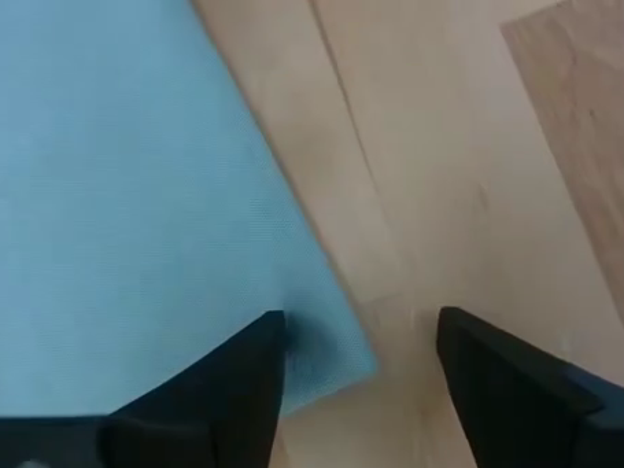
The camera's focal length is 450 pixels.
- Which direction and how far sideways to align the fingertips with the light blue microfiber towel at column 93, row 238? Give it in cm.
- 6.8 centimeters to the left
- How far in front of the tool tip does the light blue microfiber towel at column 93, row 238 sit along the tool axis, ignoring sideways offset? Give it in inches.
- approx. 0.4 inches
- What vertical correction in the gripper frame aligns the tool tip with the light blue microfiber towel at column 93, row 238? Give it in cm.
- 2.0 centimeters up
